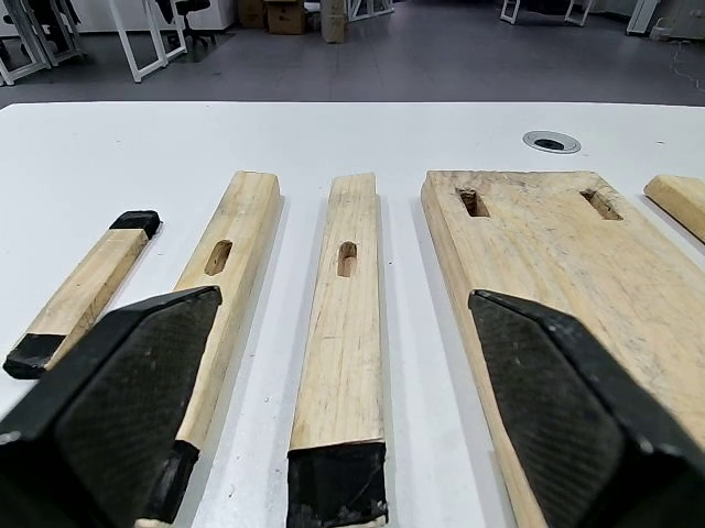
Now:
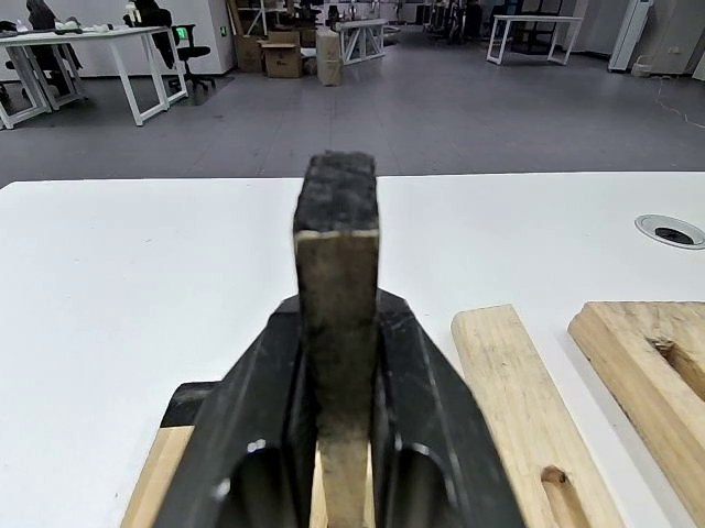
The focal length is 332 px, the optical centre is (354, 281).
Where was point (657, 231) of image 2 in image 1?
[537, 141]
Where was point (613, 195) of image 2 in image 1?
[519, 118]
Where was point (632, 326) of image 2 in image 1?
[451, 182]
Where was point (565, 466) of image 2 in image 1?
[357, 241]
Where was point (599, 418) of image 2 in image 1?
[414, 240]
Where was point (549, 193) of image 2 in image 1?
[464, 116]
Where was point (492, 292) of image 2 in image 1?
[379, 176]
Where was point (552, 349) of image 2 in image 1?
[403, 207]
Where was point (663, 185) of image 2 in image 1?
[571, 112]
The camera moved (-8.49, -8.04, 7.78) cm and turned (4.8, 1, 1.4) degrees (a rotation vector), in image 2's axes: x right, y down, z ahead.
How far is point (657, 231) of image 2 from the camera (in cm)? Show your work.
In image 1: (537, 141)
Lens distortion: small
Without the rotation = (537, 141) rotated by (-4.8, -1, -1.4) degrees = (521, 170)
Disparity in x = 521 - 657 = -136 px
Pixels from centre = 521 - 354 = 167 px
Depth = (focal length × move right - pixels from centre × move ahead) / disparity = (332 × (-8.49) - 167 × 7.78) / (-136) = (-2818.68 - 1299.26) / (-136) = -4117.94 / (-136) = 30.3 cm
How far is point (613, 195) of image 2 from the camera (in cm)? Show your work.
In image 1: (519, 118)
Lens distortion: small
Without the rotation = (519, 118) rotated by (-4.8, -1, -1.4) degrees = (502, 149)
Disparity in x = 502 - 613 = -111 px
Pixels from centre = 502 - 354 = 148 px
Depth = (focal length × move right - pixels from centre × move ahead) / disparity = (332 × (-8.49) - 148 × 7.78) / (-111) = (-2818.68 - 1151.44) / (-111) = -3970.12 / (-111) = 35.8 cm
